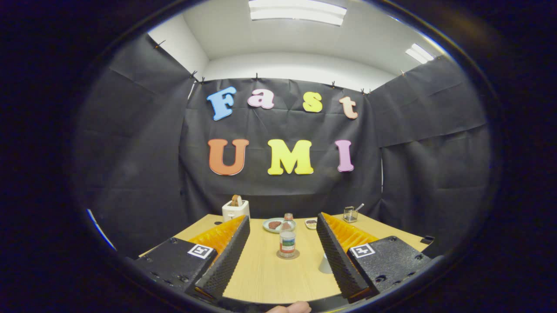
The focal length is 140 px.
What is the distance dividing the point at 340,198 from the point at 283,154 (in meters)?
0.624

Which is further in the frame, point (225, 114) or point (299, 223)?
point (225, 114)

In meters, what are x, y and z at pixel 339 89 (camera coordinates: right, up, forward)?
(0.623, 0.912, 1.276)

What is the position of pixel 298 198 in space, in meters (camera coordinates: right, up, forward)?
(0.121, -0.308, 1.030)

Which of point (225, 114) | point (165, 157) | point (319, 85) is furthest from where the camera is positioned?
point (319, 85)

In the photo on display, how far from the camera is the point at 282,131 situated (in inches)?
43.63

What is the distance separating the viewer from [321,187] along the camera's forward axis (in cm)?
106.9

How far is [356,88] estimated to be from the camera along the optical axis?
4.374 feet

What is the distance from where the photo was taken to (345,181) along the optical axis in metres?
1.111

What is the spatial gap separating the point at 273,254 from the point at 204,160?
881mm

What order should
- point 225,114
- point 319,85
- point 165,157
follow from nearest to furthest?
point 165,157 < point 225,114 < point 319,85

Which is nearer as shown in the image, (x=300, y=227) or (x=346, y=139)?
(x=300, y=227)

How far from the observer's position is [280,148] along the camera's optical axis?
3.547 feet

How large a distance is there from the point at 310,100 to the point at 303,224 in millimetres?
1186

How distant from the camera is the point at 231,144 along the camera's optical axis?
3.396 ft

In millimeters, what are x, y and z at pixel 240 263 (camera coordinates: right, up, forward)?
(-152, -419, 369)

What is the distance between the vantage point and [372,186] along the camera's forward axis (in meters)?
1.128

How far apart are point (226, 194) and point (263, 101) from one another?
0.926 meters

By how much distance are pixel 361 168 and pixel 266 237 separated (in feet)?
3.343

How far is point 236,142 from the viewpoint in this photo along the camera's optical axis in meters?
1.041

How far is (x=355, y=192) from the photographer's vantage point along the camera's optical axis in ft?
3.642

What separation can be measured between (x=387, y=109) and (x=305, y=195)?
1256mm

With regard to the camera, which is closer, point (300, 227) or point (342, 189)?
point (300, 227)
